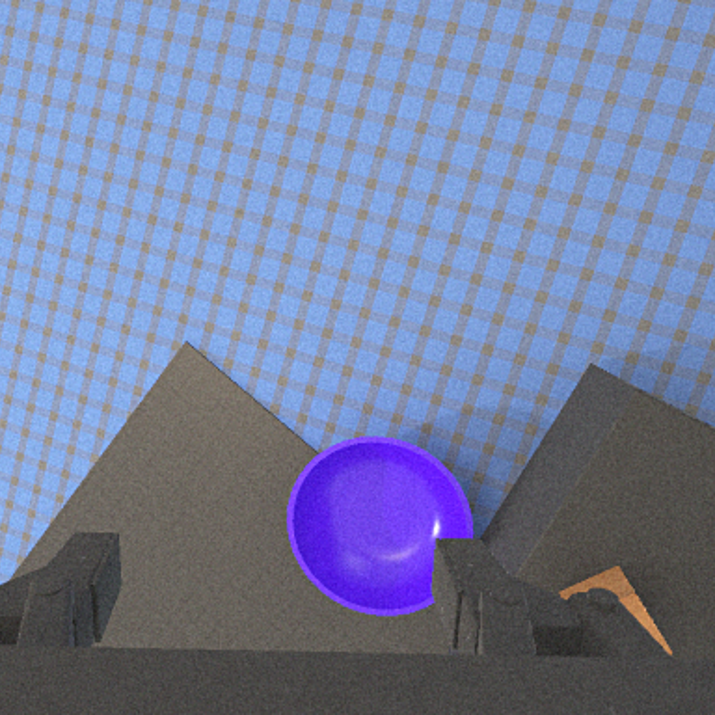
Cam view up-or-down from the gripper's centerline for point (110, 118):
up
point (667, 67) forward separation from the jaw tips along the tool axis:
22.8 cm
the box seen at (634, 511) distance from fingertips:
18.6 cm
required vertical end effector shift to point (667, 67), wrist frame:
up: 11.6 cm
hand lateral shift for the bowl seen at (375, 522):
right: 5.2 cm
finger-to-point (704, 332) gap:
28.6 cm
